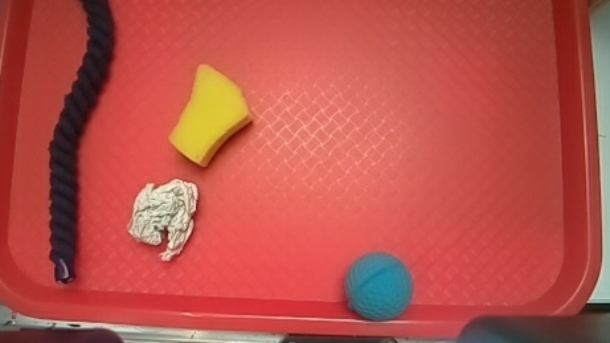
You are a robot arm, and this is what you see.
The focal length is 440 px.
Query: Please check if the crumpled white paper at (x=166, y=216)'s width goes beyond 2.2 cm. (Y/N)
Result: Y
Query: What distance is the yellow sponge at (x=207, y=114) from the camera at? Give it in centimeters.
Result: 29.9 cm
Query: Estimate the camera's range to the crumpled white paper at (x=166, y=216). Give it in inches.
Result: 11.9 in
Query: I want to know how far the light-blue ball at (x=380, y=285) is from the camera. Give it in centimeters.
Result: 29.0 cm
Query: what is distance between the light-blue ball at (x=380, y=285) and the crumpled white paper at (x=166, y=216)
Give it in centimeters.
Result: 15.3 cm
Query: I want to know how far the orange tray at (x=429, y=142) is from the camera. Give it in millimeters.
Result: 318 mm
